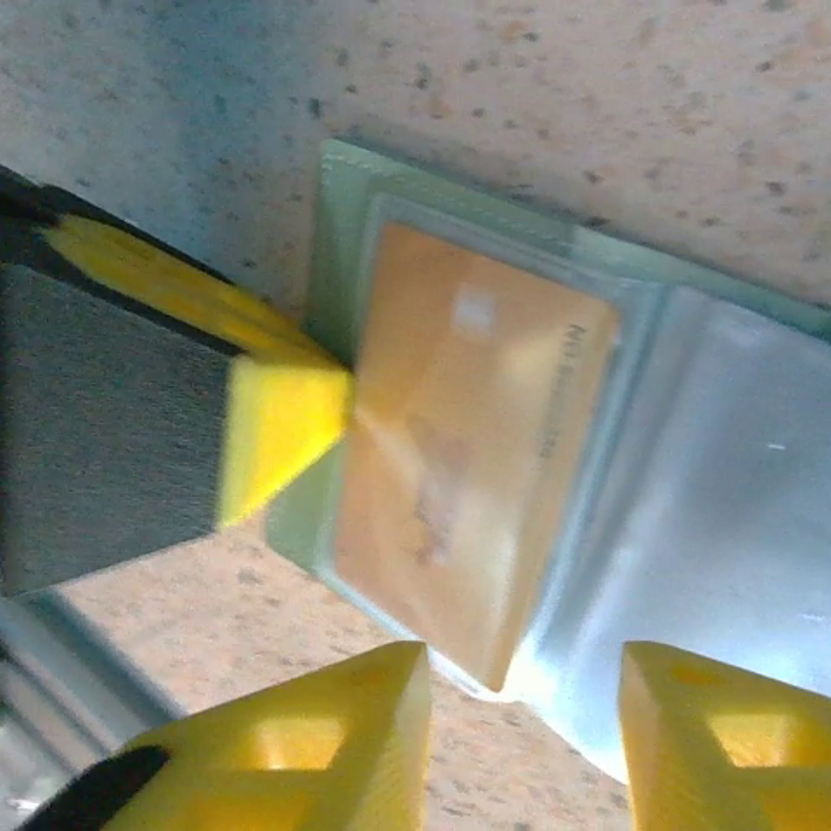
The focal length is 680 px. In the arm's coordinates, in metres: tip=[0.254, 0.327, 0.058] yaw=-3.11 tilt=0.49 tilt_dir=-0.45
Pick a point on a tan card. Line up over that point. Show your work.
Tan card: at (483, 359)
Where the gripper would land: (608, 565)
Offset right in the picture ≈ -0.027 m
Offset up in the picture ≈ 0.037 m
Picture right, in the arm's axes = (cos(yaw), sin(yaw)) = (cos(-3.11), sin(-3.11)) = (-1.000, -0.032)
Picture up, in the arm's axes = (-sin(yaw), cos(yaw)) = (0.032, -1.000)
Move = offset right * picture right + offset up * picture up = -0.027 * (-1.000, -0.032) + 0.037 * (0.032, -1.000) = (0.028, -0.036) m
Target = tip + move = (0.254, 0.327) + (0.028, -0.036) = (0.282, 0.291) m
Length of the move = sqrt(0.028^2 + (-0.036)^2) = 0.046 m
Lined up before moving (within 0.02 m)? 0.046 >= 0.02, so no
